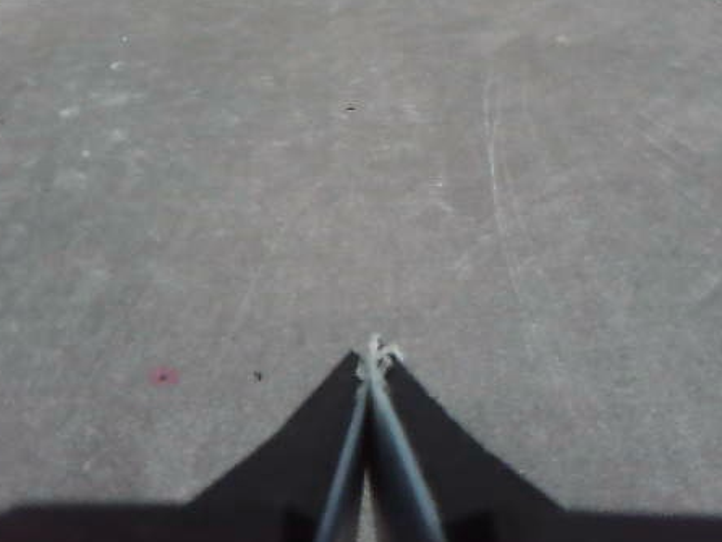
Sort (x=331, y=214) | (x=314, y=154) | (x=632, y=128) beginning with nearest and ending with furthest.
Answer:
(x=331, y=214)
(x=314, y=154)
(x=632, y=128)

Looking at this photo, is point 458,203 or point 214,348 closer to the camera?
point 214,348

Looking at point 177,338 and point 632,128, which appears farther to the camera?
point 632,128

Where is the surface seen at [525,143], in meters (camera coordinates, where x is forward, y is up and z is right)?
(0.456, 0.081, 0.104)

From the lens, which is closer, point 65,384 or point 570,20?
point 65,384

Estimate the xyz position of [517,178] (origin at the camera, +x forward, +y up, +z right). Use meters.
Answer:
(0.420, 0.054, 0.091)

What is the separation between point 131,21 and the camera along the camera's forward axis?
0.642 meters

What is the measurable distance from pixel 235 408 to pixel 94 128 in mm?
267

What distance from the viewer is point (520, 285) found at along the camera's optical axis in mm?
343

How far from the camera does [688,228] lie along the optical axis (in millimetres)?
380

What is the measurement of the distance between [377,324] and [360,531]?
0.328 ft

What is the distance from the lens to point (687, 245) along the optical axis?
14.48 inches

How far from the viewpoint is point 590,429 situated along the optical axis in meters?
0.275

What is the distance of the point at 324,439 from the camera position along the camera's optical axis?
0.096m

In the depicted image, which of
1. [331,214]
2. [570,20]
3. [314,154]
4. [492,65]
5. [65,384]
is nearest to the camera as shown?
[65,384]

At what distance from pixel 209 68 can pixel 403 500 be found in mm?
510

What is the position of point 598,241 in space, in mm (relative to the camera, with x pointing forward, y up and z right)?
(371, 15, 121)

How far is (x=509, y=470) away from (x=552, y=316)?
0.798 ft

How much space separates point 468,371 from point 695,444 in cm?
8.6

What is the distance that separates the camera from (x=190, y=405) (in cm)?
28.4

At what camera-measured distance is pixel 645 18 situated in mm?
664

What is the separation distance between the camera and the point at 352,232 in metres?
0.377

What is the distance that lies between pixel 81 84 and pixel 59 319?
0.266m
